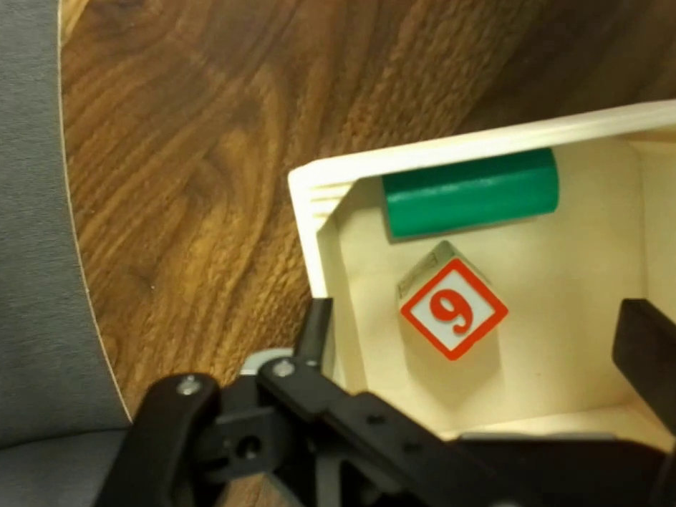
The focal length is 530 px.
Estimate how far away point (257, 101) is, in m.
0.205
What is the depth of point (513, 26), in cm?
19.9
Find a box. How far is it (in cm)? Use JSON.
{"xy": [646, 233], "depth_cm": 21.5}
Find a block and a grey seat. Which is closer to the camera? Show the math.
Block: pixel (452, 308), depth ≈ 19.3 cm
Grey seat: pixel (18, 412), depth ≈ 92.8 cm
Compare the depths: 19.3 < 92.8
Answer: block
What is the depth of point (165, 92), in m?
0.205
